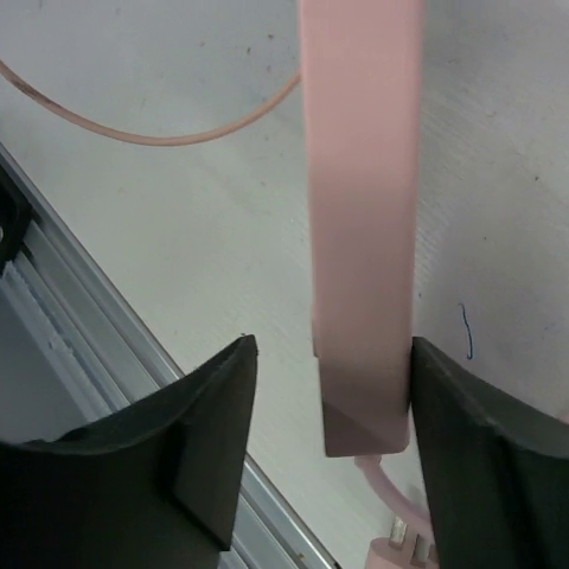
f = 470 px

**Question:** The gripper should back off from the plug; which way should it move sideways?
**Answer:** Left

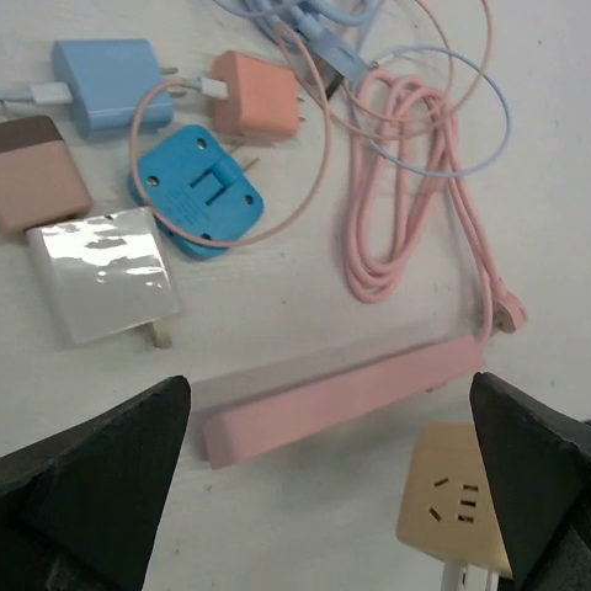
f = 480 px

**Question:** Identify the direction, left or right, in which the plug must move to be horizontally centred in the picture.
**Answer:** Right

